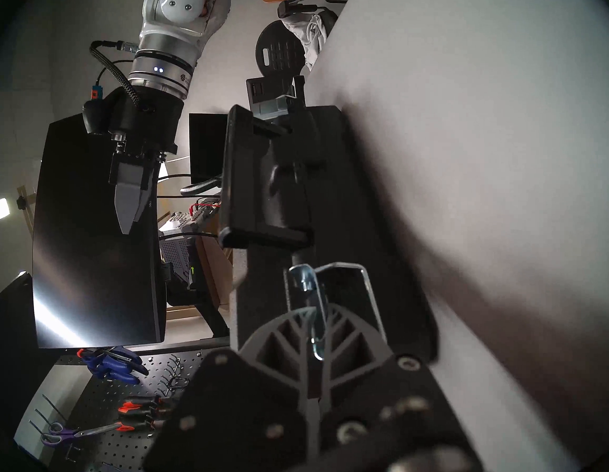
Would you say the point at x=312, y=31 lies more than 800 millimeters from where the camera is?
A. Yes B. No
A.
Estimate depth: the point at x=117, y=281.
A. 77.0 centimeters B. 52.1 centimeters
B.
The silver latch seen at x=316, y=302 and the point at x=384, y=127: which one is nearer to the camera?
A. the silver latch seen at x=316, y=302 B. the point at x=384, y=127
A.
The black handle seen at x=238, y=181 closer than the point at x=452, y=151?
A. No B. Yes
A.
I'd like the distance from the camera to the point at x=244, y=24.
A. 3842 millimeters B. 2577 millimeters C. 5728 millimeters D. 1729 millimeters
D.
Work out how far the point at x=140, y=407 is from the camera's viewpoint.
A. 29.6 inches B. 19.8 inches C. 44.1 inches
B.
